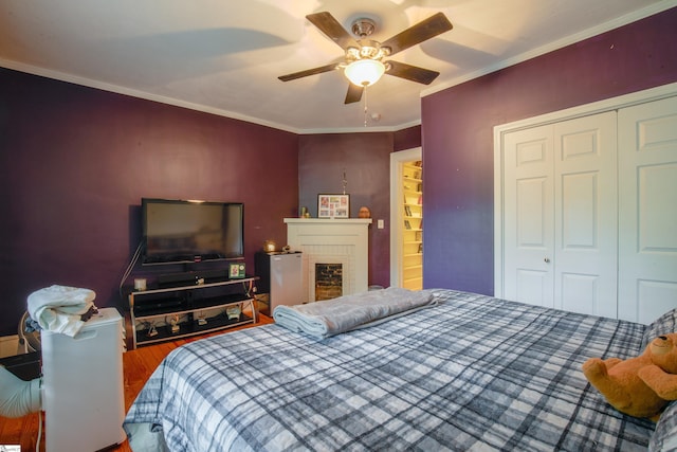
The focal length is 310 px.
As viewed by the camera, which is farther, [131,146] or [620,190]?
[131,146]

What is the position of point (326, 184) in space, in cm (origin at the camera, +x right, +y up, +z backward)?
(-18, 61, -452)

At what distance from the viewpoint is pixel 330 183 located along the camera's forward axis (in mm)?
4508

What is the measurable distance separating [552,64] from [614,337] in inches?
83.8

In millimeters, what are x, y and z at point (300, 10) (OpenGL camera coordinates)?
(-242, 1389, -1975)

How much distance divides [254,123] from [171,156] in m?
1.14

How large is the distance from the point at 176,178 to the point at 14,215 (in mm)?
1329

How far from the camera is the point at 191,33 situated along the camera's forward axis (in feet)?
7.22

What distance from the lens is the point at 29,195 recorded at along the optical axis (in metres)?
2.67

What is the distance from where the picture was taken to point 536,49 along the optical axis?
95.7 inches

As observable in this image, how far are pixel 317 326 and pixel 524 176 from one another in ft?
7.40

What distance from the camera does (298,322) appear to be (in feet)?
4.28

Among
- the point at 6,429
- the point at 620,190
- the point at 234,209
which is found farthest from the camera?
the point at 234,209

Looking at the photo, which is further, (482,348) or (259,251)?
(259,251)

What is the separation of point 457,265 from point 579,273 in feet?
3.05

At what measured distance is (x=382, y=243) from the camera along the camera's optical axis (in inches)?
172

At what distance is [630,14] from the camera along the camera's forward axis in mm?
2029

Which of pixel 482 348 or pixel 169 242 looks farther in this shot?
pixel 169 242

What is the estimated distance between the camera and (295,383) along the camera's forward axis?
88 centimetres

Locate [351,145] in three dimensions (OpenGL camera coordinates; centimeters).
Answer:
(19, 117, -445)

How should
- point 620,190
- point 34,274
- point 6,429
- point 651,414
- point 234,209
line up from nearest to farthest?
1. point 651,414
2. point 6,429
3. point 620,190
4. point 34,274
5. point 234,209

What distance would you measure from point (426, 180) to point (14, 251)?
379 cm

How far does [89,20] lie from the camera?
205 centimetres
